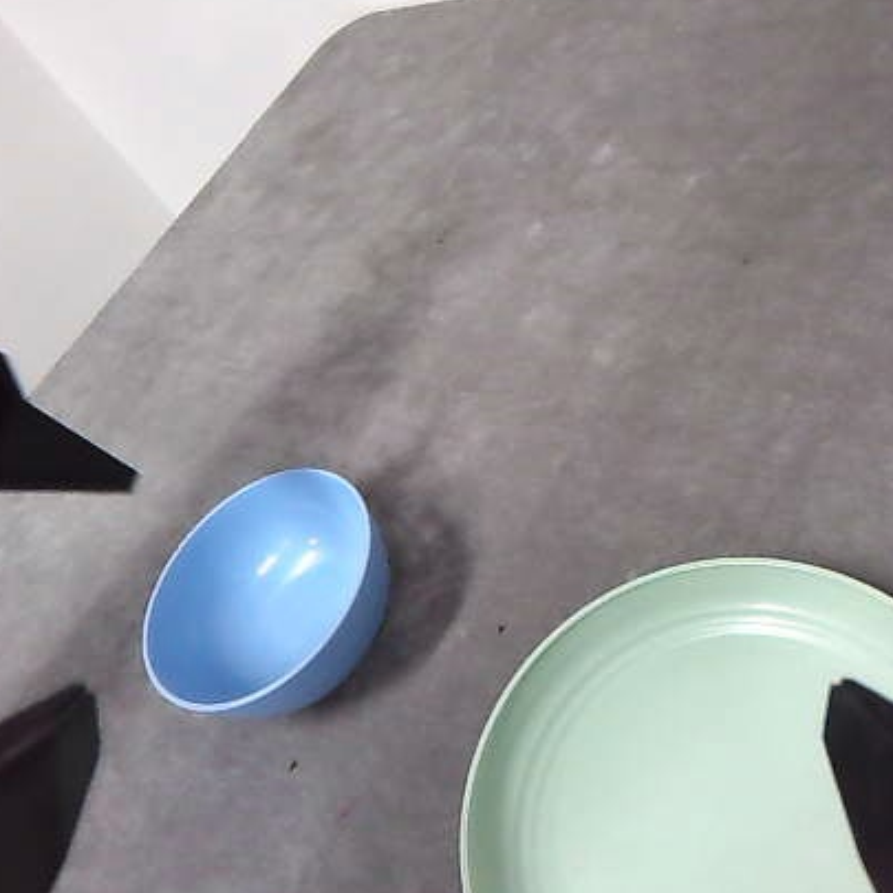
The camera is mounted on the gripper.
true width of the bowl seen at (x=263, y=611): 13cm
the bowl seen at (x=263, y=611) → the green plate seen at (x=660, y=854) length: 25cm
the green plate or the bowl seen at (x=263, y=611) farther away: The bowl
